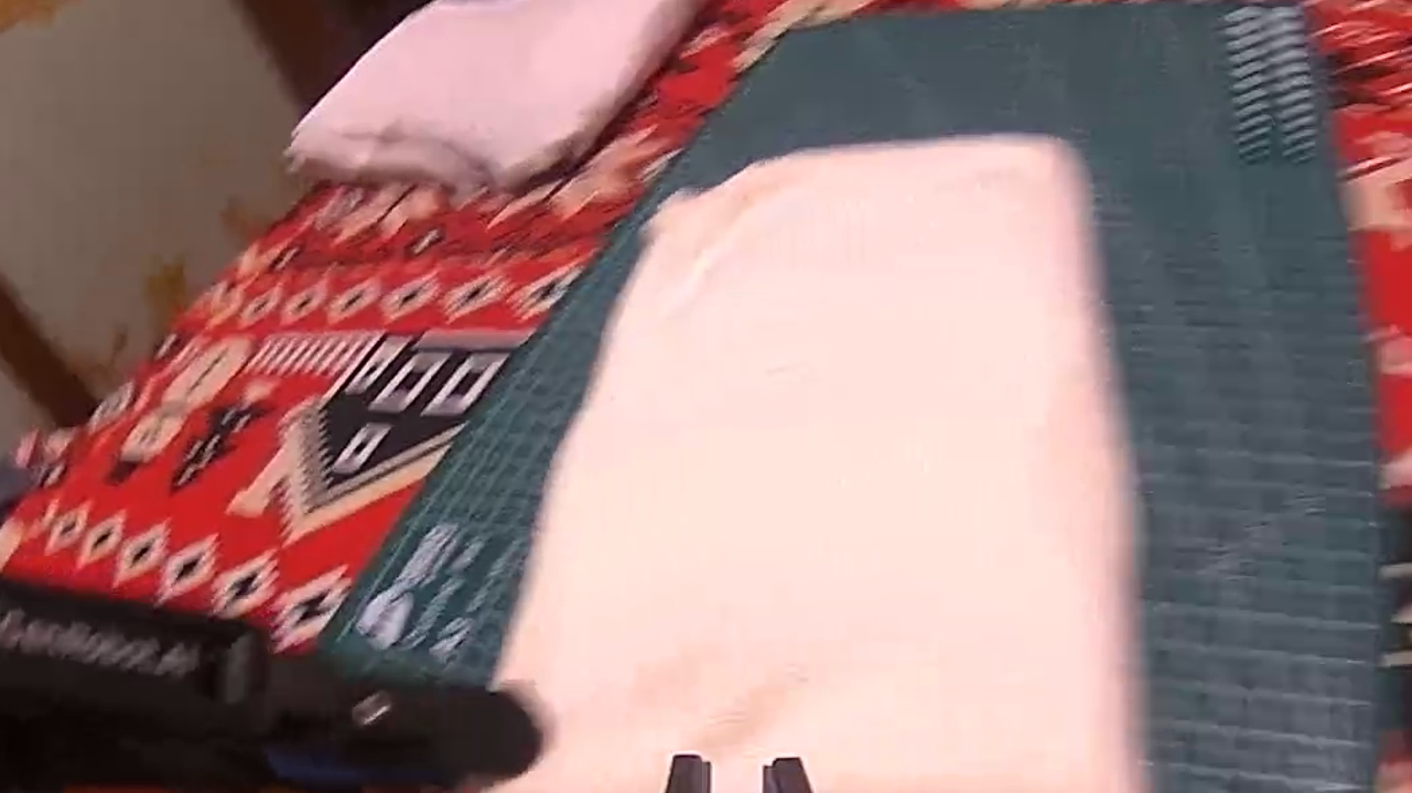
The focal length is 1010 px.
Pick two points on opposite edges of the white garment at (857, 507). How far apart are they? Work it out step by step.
Real size ≈ 14.6 cm
Opposite edges: (539, 521), (1129, 496)
Size in the image = √((1129 - 539)² + (521 - 496)²) = 591 px
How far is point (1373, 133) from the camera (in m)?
0.32
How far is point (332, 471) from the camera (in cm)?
38.9
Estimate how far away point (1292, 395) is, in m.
0.25
